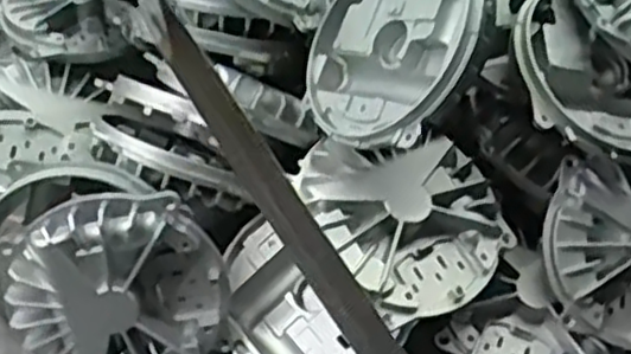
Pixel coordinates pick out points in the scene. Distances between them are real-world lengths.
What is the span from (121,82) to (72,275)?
126 millimetres

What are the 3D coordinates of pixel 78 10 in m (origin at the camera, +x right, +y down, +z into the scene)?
(-0.159, -0.113, 0.576)

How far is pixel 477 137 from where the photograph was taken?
479mm

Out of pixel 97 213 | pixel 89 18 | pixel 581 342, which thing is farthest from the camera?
pixel 89 18

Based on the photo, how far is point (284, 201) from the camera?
22.0 centimetres

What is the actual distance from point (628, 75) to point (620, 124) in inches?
1.23

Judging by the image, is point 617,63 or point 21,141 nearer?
point 617,63

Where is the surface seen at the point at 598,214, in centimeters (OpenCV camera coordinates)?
(14.8, 2.0, 44.0)

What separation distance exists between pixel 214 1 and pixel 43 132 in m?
0.126

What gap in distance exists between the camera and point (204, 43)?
0.477 meters

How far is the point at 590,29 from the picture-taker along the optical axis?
17.24 inches

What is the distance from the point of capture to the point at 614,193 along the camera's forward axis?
438 millimetres

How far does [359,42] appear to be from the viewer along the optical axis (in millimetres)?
433

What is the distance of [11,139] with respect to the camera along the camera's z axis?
49.4 centimetres

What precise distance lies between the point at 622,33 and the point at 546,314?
0.520 feet

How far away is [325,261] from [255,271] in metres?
0.257

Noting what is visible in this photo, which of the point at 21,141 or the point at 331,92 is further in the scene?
the point at 21,141

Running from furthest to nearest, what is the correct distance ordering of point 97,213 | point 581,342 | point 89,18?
point 89,18 → point 581,342 → point 97,213

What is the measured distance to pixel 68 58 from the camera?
0.541 meters

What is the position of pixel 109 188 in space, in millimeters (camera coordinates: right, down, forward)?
(-102, 6, 426)

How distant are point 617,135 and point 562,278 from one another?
8.0 cm

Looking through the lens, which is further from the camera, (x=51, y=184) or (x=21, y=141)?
(x=21, y=141)

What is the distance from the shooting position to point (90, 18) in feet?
1.876
